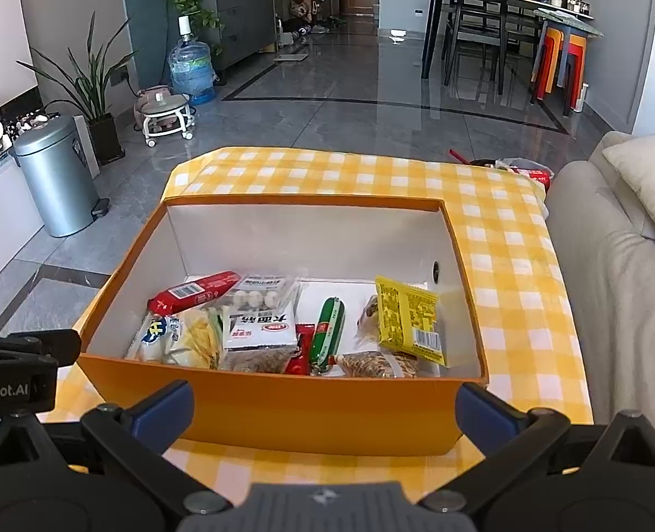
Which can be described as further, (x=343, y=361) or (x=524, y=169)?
(x=524, y=169)

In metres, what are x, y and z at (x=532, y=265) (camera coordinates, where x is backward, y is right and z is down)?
(-0.490, 0.269, -0.004)

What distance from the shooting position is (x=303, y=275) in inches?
18.30

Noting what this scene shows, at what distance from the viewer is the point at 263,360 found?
1.090 ft

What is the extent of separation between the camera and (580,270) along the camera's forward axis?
651 millimetres

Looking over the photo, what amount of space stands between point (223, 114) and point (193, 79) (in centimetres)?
35.3

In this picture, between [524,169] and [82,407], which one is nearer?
[82,407]

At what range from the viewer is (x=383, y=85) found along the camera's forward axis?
8.174 ft

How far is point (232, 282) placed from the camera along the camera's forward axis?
1.431 ft

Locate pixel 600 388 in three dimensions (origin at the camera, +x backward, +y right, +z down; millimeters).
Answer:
(-502, 418, 180)

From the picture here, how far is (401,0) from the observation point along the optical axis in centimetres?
381.8

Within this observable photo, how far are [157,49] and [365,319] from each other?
2603mm

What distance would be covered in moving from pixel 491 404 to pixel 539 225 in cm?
54.5

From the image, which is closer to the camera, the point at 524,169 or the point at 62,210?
the point at 524,169

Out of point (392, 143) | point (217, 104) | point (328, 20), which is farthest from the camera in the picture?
point (328, 20)

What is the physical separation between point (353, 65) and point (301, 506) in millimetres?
3309

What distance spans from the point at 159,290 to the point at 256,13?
327.4 cm

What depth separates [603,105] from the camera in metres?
2.01

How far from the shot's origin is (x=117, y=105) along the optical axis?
2004mm

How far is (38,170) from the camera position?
1.10 meters

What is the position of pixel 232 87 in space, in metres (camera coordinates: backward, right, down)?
(-2.536, -0.638, -1.213)

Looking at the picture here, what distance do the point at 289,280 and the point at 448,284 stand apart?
160mm

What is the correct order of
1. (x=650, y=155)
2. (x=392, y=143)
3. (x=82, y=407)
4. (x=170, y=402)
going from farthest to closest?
(x=392, y=143) > (x=650, y=155) > (x=82, y=407) > (x=170, y=402)
